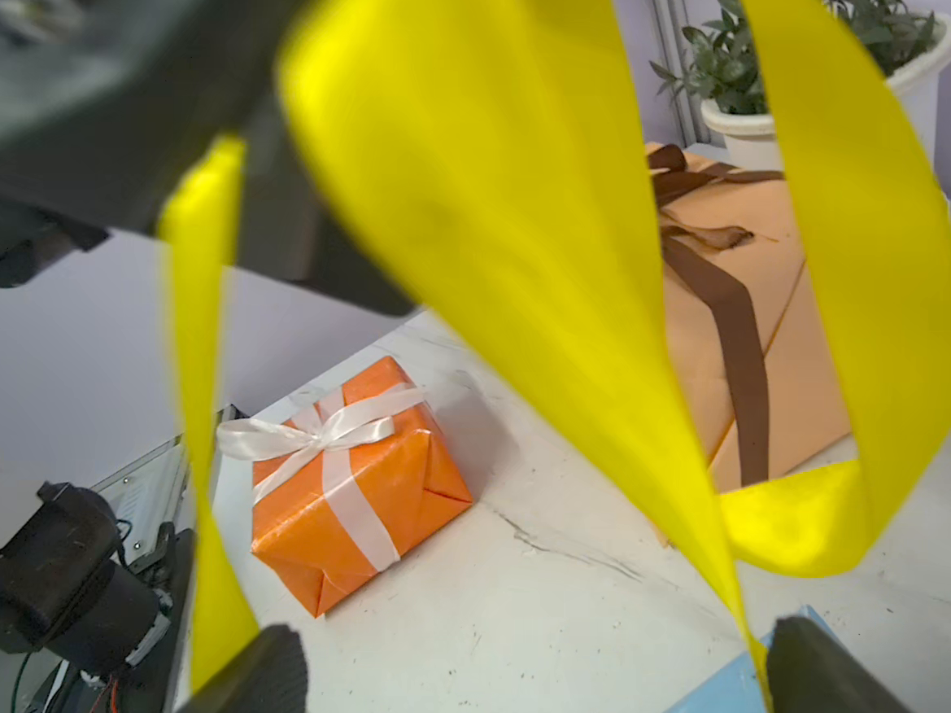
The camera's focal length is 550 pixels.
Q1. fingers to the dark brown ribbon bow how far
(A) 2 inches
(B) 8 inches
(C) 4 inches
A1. (B) 8 inches

